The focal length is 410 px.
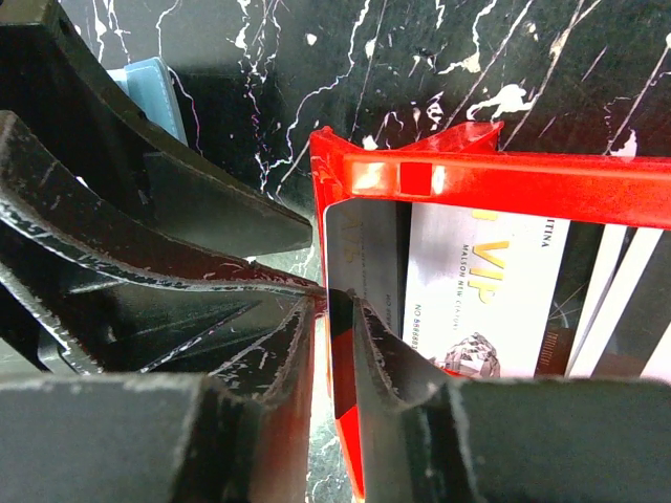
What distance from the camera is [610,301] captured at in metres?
0.134

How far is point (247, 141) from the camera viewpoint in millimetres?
201

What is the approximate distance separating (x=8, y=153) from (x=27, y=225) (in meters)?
0.013

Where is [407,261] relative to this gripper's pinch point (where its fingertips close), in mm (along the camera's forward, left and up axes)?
(16, -29, 17)

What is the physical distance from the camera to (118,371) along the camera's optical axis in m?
0.121

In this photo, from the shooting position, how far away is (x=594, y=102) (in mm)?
131

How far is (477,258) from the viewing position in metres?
0.150

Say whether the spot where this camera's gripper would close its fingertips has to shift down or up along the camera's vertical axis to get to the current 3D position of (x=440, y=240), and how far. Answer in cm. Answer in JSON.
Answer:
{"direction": "up", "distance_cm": 2.5}

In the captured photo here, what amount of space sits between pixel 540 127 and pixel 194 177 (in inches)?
4.78

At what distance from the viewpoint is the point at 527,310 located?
0.148 m

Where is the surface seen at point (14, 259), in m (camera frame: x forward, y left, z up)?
(0.080, 0.064, -0.001)

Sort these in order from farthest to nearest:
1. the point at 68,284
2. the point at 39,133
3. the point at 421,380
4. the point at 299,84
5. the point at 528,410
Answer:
1. the point at 299,84
2. the point at 39,133
3. the point at 68,284
4. the point at 421,380
5. the point at 528,410

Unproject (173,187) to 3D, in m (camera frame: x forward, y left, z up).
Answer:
(0.144, 0.059, 0.024)

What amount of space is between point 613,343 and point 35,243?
16.9cm

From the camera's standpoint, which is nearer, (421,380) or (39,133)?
(421,380)

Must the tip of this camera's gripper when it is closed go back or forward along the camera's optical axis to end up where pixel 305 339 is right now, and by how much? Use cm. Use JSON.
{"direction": "back", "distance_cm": 4.3}

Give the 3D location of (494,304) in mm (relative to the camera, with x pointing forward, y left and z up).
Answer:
(153, -58, -18)

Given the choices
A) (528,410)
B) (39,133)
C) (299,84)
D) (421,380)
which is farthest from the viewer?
(299,84)

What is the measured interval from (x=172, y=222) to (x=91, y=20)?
151 millimetres

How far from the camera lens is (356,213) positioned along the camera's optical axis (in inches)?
5.21

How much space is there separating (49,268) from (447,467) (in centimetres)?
9.5

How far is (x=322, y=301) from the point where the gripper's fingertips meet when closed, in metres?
0.008

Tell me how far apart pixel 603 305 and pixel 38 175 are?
0.524 feet

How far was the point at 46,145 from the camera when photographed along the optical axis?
12.2 centimetres

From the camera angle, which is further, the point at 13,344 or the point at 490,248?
the point at 490,248

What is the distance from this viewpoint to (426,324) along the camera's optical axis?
0.562ft

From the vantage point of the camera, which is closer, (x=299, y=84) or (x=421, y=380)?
(x=421, y=380)
